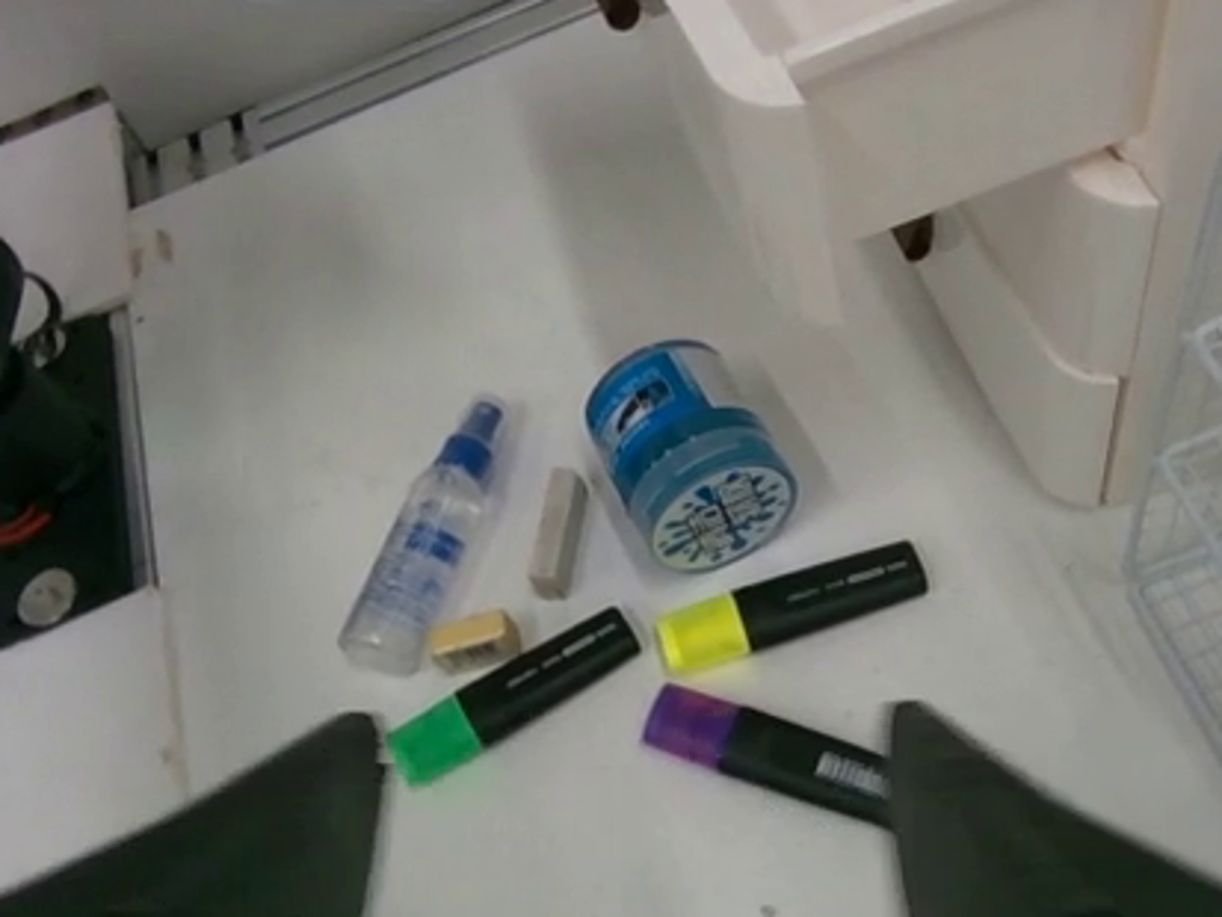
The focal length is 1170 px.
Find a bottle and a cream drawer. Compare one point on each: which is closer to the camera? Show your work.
Bottle: at (442, 516), depth ≈ 49.8 cm
Cream drawer: at (909, 39), depth ≈ 27.7 cm
Compare the depths: 27.7 < 49.8
Closer: cream drawer
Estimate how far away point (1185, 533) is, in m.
0.443
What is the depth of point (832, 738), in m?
0.420
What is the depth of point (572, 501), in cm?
49.3
